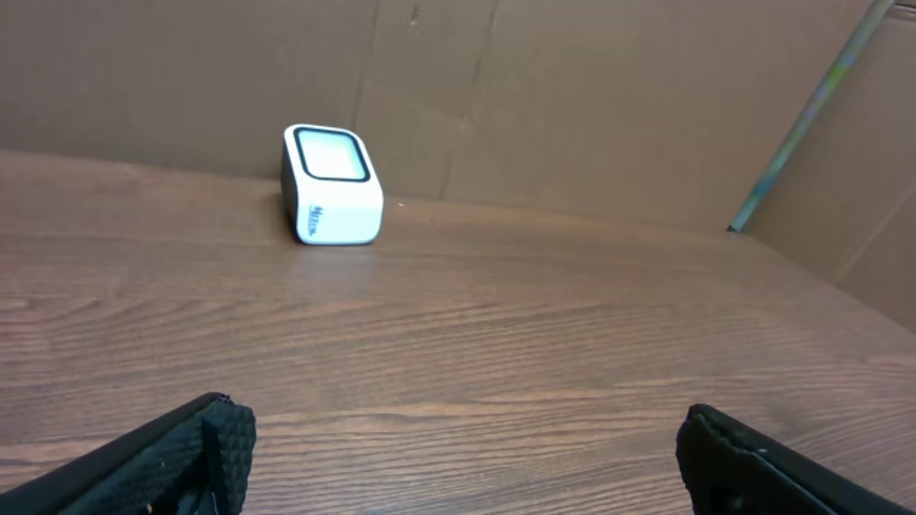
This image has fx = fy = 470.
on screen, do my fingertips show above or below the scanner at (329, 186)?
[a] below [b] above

a

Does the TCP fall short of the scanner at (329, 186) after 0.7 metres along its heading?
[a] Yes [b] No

b

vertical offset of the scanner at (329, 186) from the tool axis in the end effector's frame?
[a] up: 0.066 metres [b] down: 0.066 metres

b

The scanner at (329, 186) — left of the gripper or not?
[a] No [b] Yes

b

